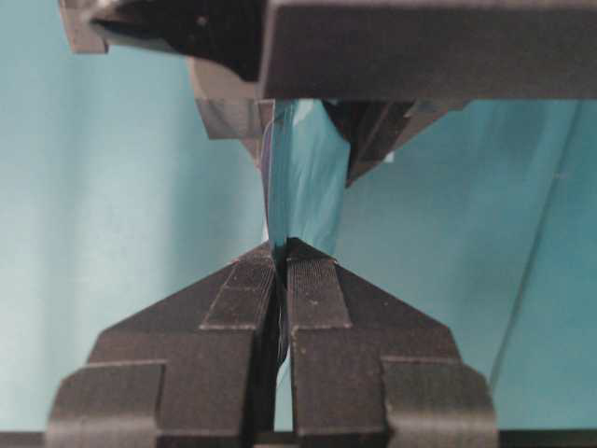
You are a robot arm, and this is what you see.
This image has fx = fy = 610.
| larger camera distance the spot at pixel <287, 271> or the spot at pixel <395, 318> | the spot at pixel <287, 271> |
| deeper of the spot at pixel <258, 307> and the spot at pixel <550, 294> | the spot at pixel <550, 294> |
| the spot at pixel <103, 360> z-depth | 8.1 centimetres |
| dist the spot at pixel <395, 318> to the spot at pixel <258, 307> | 2.4 centimetres |
| the spot at pixel <386, 264> camera depth | 31.2 centimetres |
| the spot at pixel <24, 378> distance to camera | 33.8 centimetres |
| Euclidean the spot at pixel <103, 360>–the spot at pixel <550, 294> | 28.8 centimetres |
